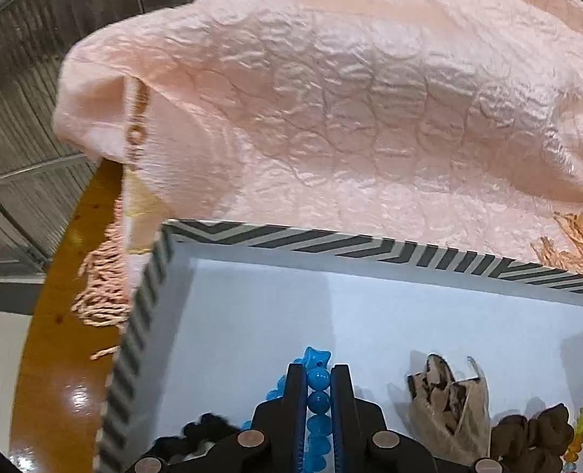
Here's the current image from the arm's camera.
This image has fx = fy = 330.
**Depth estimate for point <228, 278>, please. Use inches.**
That's 7.2in.

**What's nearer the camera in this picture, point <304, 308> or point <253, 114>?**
Point <304, 308> is closer to the camera.

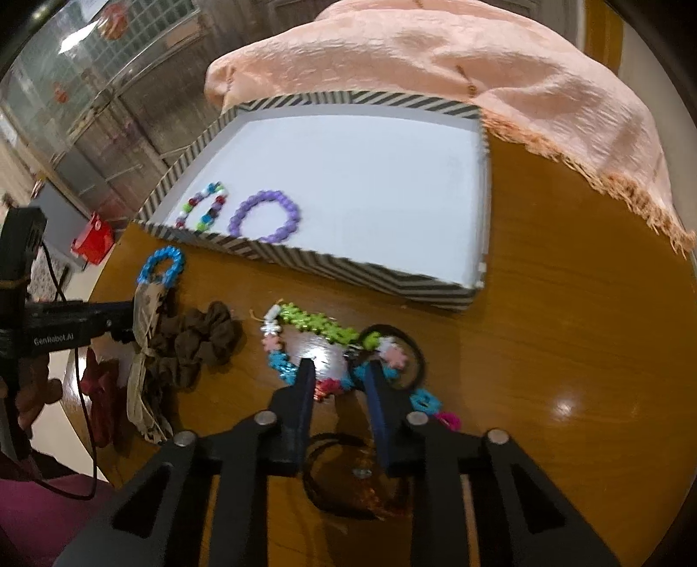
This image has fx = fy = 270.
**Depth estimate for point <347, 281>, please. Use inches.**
That's 6.8in.

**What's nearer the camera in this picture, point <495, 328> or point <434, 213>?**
Point <495, 328> is closer to the camera.

